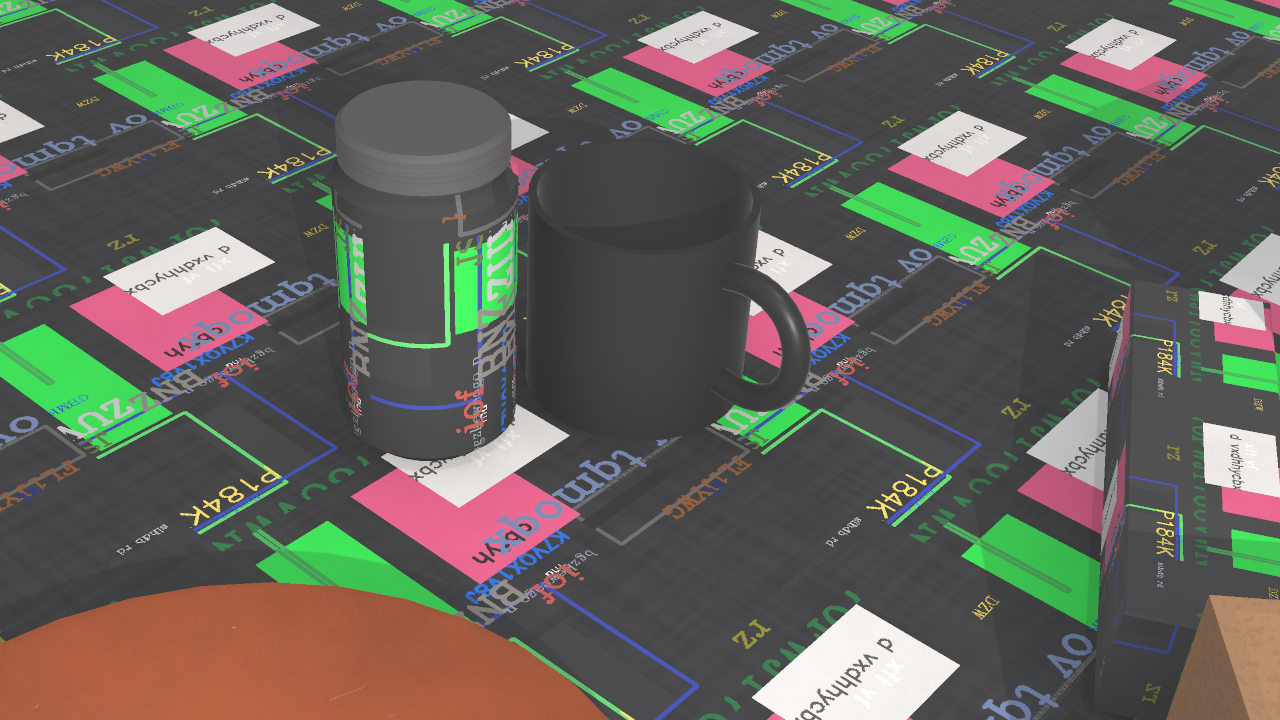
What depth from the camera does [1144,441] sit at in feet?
1.77

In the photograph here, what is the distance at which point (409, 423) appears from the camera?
1.840 feet

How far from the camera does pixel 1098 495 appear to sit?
582 mm

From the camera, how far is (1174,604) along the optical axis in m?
0.48

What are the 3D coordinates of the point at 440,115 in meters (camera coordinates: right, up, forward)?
(-0.064, 0.078, 0.529)

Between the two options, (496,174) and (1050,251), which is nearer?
(496,174)

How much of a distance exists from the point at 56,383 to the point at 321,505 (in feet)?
0.40

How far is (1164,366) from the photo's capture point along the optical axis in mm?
577

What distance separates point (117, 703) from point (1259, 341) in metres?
0.40

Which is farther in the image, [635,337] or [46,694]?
[635,337]

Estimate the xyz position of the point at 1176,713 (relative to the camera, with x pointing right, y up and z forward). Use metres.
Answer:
(0.146, -0.096, 0.451)

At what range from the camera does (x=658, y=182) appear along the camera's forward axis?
2.039ft

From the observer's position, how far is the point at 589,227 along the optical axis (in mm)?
627

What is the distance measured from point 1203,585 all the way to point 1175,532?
2.3 cm

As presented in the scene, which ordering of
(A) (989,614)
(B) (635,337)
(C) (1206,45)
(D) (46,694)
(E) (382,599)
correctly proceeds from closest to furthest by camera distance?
1. (D) (46,694)
2. (E) (382,599)
3. (A) (989,614)
4. (B) (635,337)
5. (C) (1206,45)

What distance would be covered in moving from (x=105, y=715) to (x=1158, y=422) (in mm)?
342

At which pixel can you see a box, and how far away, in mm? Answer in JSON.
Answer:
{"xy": [1183, 484], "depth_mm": 524}

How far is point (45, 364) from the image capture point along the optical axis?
2.007 feet
